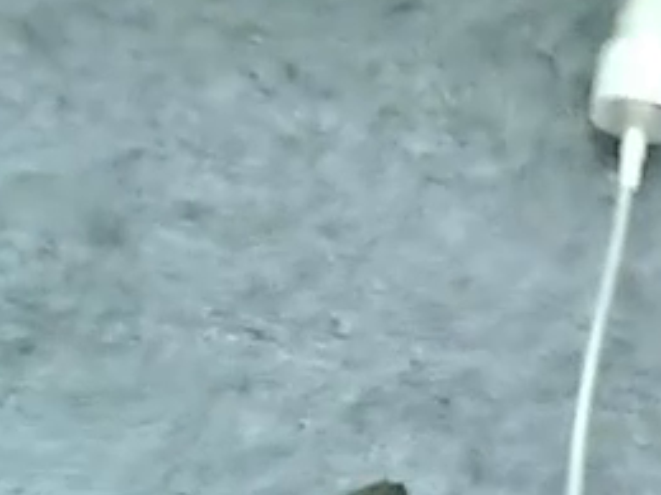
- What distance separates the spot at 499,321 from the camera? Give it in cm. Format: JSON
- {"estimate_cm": 27.2}
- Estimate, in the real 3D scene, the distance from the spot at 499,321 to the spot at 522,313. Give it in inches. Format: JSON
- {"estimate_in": 0.2}
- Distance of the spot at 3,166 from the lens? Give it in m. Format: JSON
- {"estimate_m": 0.304}
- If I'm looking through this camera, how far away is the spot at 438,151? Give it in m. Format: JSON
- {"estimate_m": 0.286}
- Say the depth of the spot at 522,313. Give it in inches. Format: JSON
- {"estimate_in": 10.7}
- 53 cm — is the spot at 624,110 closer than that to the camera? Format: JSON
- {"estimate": true}
